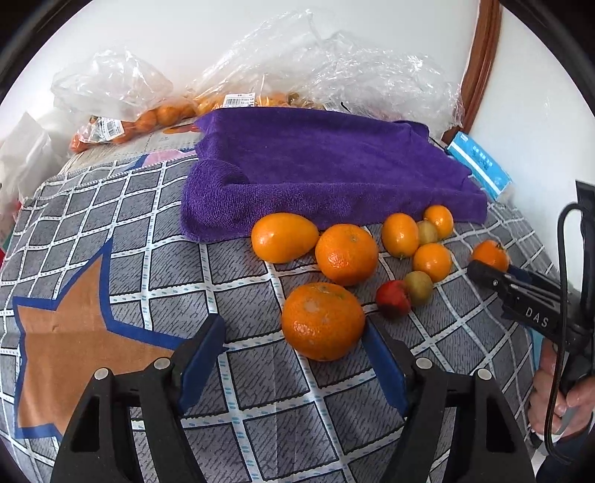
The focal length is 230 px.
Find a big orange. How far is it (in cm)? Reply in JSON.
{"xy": [323, 317], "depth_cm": 9.7}
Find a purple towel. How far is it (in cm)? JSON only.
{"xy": [329, 168], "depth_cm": 23.4}
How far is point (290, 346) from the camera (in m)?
0.114
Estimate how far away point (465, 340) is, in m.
0.124
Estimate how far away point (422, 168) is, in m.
0.294
